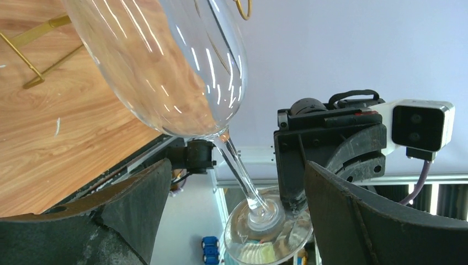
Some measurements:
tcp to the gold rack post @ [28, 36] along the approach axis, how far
Approx. 22.1 centimetres.

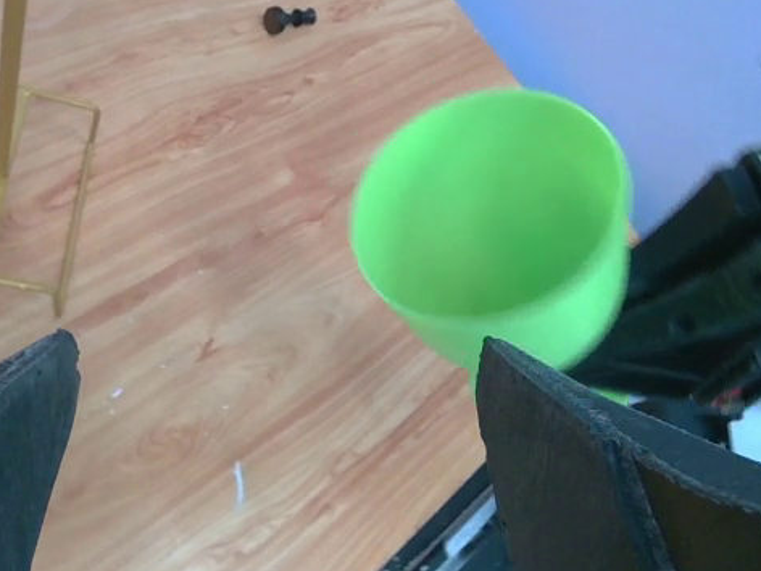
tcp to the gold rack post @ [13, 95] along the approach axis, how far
Approx. 23.4 centimetres.

